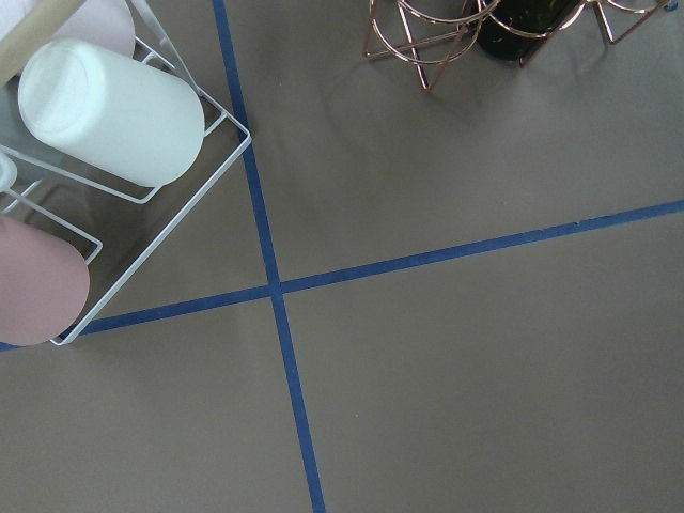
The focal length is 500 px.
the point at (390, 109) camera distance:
43 cm.
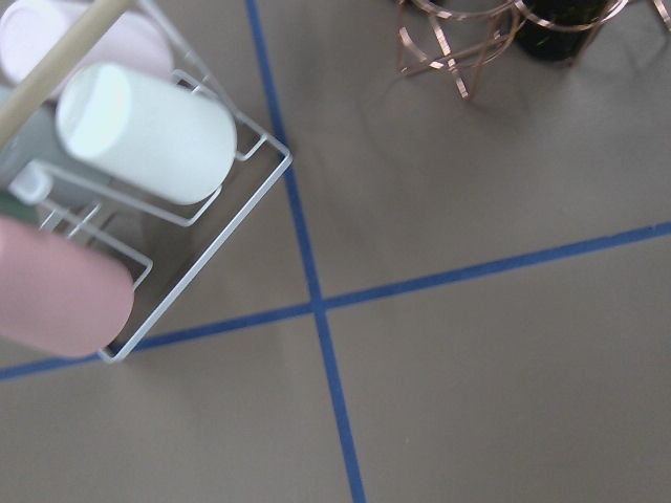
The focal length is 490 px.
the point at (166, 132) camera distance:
28 cm.
